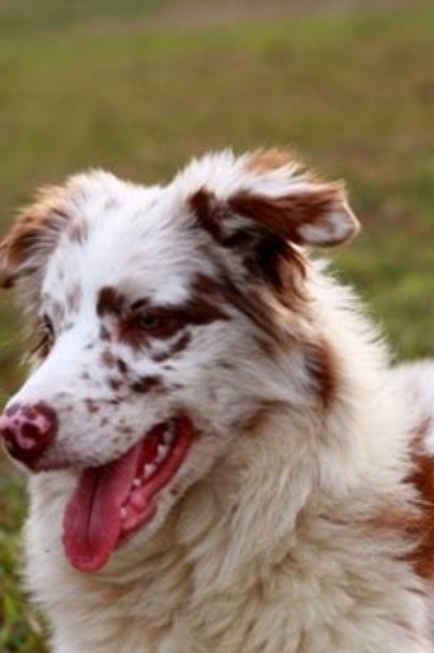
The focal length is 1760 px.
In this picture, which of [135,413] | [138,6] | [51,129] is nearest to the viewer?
[135,413]

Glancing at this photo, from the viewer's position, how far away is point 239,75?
1608cm

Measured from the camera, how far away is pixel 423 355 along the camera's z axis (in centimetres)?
737

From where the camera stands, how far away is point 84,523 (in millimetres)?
3787

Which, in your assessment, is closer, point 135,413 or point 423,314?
point 135,413

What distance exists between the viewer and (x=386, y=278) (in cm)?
888

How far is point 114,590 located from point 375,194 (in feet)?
22.5

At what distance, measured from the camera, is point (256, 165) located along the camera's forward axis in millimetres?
3991

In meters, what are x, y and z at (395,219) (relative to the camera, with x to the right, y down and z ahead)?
(1.03, -0.61, 10.17)

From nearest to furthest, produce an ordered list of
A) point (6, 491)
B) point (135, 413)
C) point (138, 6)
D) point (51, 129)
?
point (135, 413)
point (6, 491)
point (51, 129)
point (138, 6)

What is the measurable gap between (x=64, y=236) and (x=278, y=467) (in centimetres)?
75

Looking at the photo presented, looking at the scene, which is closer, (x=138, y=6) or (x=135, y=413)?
(x=135, y=413)

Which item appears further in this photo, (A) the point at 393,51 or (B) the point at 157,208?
(A) the point at 393,51

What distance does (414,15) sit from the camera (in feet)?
63.0

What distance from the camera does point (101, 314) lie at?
151 inches

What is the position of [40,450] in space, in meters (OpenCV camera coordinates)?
(-0.36, 0.25, 3.58)

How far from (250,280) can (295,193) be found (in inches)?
8.7

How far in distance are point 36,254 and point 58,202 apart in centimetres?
14

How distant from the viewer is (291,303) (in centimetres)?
390

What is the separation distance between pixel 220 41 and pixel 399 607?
1537cm

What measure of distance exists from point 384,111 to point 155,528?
32.7 feet

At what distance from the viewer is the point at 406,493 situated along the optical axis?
4004 mm

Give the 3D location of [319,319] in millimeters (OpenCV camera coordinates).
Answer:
(232, -15, 3997)
